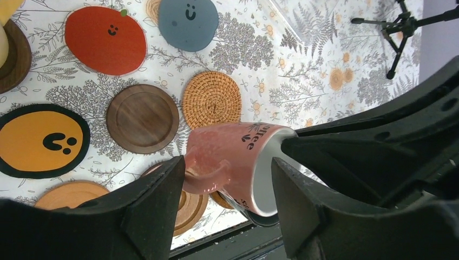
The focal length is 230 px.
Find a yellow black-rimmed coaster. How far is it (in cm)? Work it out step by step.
Location: (45, 135)
Edge pixels: (45, 104), (45, 177)
Size in the image = 177 - 104 = 73 px
Real size ≈ 8.2 cm
Depth = focal length · real size / size in the image = 230 · 8.2 / 73 = 25.8 cm
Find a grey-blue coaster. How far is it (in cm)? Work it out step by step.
Location: (188, 16)
Edge pixels: (158, 26), (217, 26)
Size in the image = 217 - 158 = 59 px
Real size ≈ 8.4 cm
Depth = focal length · real size / size in the image = 230 · 8.4 / 59 = 32.7 cm
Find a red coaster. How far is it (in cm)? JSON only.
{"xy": [105, 40], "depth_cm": 27.2}
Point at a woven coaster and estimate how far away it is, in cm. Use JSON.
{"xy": [211, 102], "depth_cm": 34.5}
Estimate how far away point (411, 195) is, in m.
0.129
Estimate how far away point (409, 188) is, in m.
0.132
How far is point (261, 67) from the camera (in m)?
0.388
